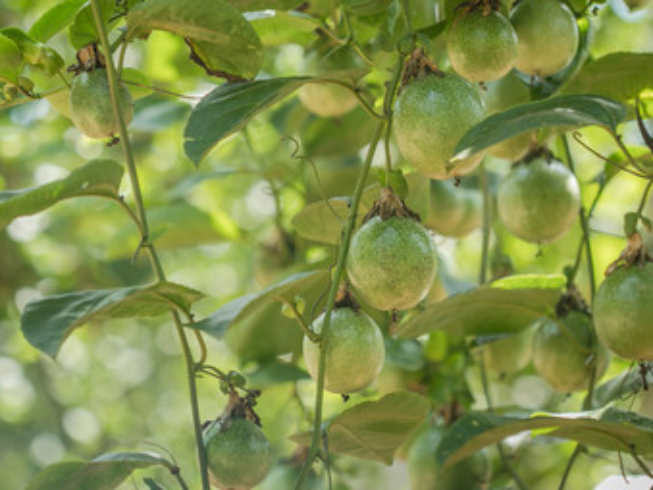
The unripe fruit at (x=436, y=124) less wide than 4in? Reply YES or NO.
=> YES.
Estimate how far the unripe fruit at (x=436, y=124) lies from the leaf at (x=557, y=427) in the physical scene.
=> About 20.0cm.
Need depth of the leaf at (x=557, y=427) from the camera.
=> About 98.9cm.
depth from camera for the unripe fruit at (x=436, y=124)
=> About 95.9cm.
